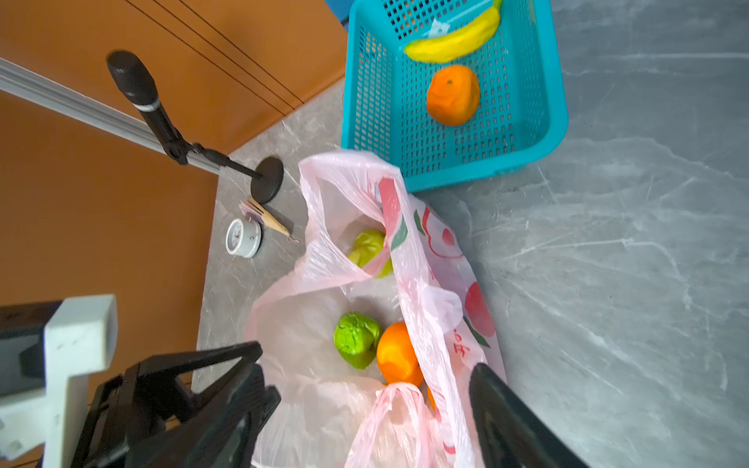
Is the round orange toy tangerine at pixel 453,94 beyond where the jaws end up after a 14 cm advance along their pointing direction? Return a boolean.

true

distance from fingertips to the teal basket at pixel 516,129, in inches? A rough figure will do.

~15 in

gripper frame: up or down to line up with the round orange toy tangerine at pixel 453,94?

up

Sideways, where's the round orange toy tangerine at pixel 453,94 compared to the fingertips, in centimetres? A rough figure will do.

13 cm right

